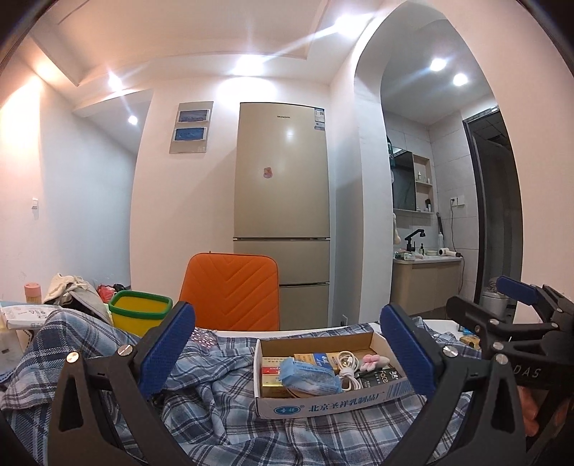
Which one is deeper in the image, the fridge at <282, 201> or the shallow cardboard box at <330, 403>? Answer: the fridge
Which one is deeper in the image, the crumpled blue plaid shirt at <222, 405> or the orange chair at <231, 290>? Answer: the orange chair
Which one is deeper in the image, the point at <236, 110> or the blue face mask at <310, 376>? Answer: the point at <236, 110>
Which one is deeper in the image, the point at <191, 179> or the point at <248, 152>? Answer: the point at <191, 179>
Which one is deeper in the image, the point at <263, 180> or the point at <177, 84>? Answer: the point at <177, 84>
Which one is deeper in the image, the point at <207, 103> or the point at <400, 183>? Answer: the point at <400, 183>
